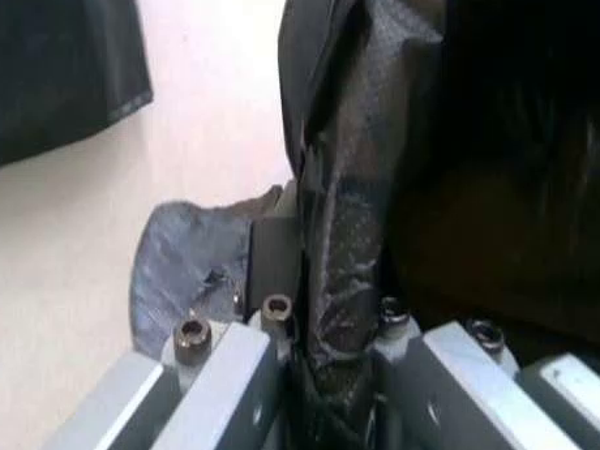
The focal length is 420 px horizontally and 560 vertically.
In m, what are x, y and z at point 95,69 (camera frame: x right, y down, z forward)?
(-0.191, -0.109, 0.381)

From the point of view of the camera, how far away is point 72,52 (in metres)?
0.36

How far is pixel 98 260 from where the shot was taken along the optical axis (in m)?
0.49

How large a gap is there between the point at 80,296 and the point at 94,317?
0.03m

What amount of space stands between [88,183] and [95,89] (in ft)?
0.35

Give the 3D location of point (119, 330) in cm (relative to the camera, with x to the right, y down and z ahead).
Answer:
(-23.8, 10.5, 54.6)

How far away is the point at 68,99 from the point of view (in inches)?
14.35

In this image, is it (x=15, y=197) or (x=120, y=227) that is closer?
(x=15, y=197)

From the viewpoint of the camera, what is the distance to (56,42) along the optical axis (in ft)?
1.14

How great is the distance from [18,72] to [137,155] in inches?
7.27

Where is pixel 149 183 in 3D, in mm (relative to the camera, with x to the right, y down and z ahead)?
(-194, -40, 534)

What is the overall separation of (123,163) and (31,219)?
0.370 ft

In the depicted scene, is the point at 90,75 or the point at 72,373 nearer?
the point at 90,75

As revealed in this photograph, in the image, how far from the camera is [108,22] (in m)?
0.39

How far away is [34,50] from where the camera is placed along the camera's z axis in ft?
1.10

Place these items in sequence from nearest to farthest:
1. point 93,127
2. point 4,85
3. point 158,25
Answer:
point 4,85, point 93,127, point 158,25

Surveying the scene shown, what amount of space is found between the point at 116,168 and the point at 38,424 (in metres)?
0.24

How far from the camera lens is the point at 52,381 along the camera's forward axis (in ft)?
1.57

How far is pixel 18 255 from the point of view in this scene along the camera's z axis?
413mm

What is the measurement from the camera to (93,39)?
37.4 centimetres

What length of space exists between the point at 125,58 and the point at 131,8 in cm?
3.9

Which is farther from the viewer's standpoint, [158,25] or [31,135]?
[158,25]

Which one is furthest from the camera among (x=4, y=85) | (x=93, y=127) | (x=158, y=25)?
(x=158, y=25)
